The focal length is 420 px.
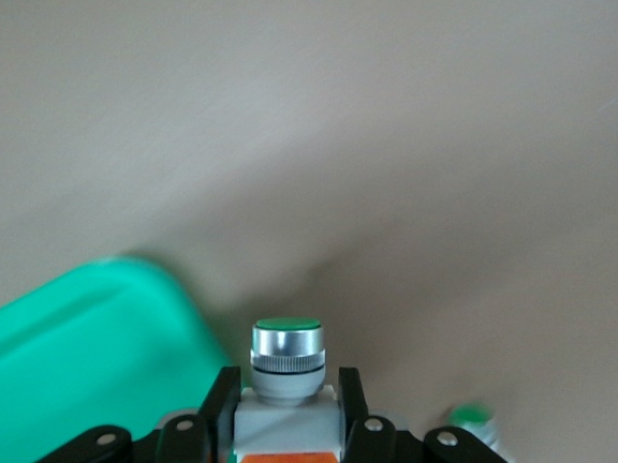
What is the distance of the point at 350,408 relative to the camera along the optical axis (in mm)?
127

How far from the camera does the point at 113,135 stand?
23.0 centimetres

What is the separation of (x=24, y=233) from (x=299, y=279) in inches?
6.22

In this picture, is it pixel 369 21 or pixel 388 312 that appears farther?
pixel 388 312

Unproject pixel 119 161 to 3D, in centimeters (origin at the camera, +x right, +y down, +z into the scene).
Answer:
(-10.5, -3.9, 23.2)

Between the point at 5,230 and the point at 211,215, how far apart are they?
0.371ft

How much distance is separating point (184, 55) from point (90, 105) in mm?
58

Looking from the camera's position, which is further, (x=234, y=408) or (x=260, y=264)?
(x=260, y=264)

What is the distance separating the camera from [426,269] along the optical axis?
26.4 cm

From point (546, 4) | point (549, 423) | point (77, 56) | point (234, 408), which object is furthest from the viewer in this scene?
point (549, 423)

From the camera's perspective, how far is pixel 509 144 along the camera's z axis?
0.837 feet

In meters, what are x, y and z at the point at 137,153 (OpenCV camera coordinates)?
(-0.095, -0.043, 0.233)

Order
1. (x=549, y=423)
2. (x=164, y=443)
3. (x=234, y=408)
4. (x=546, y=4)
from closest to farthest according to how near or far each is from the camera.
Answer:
(x=164, y=443), (x=234, y=408), (x=546, y=4), (x=549, y=423)

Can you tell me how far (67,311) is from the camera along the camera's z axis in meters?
0.234

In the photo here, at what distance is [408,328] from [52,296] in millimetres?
213

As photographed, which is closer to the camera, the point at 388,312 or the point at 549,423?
the point at 388,312

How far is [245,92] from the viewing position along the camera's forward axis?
0.766 feet

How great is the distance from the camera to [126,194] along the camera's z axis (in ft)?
0.772

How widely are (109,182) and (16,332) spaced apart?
0.099m

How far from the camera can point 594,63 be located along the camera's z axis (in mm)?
253

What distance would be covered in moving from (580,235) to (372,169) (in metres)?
0.150

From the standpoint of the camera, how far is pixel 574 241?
27.3 centimetres

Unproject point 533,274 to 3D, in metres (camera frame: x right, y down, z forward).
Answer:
(0.150, 0.029, 0.274)
